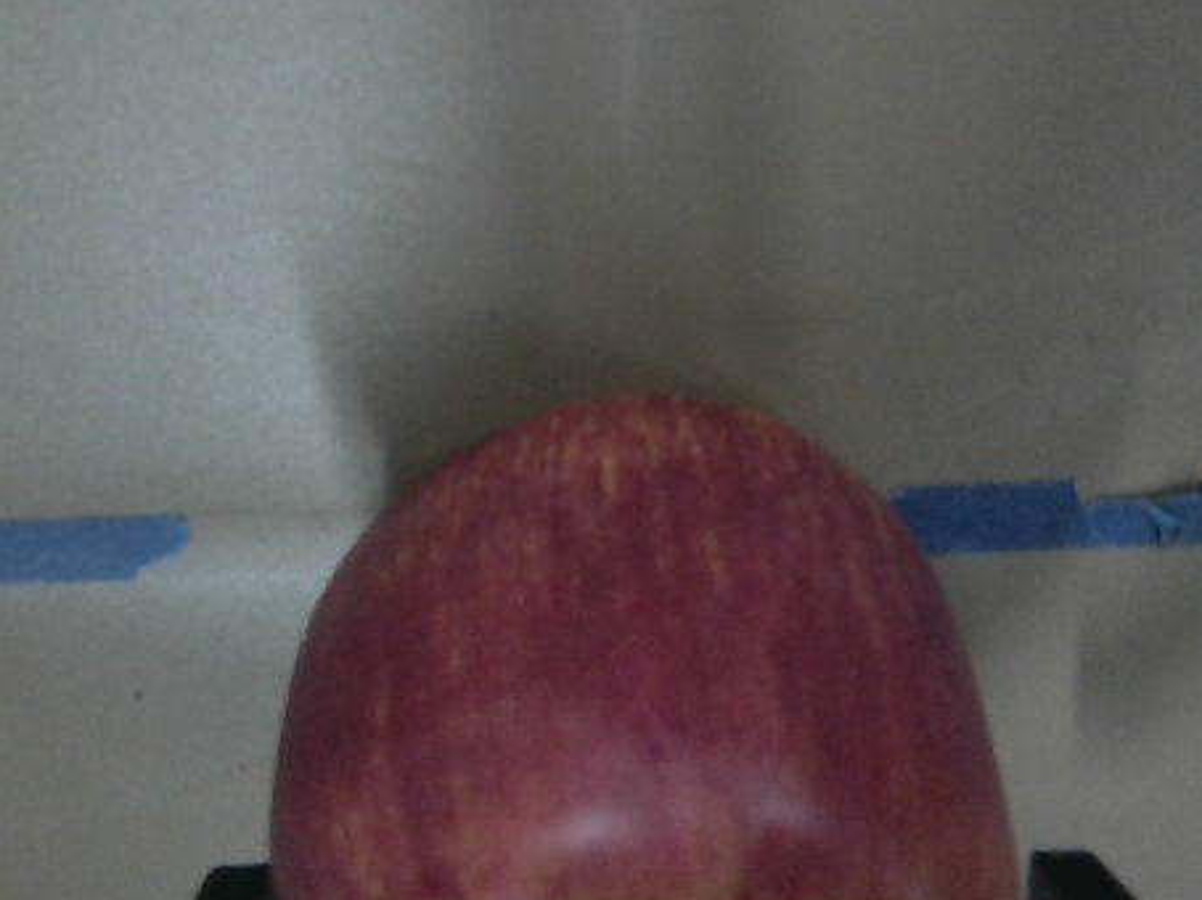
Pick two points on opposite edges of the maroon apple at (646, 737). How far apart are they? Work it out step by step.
Actual span ≈ 6.4 cm
Endpoints: (281, 737), (986, 737)
Span in the image = 986 − 281 = 705 px
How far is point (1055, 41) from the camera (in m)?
0.126
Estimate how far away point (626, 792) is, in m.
0.094
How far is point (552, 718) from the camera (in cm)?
9.8
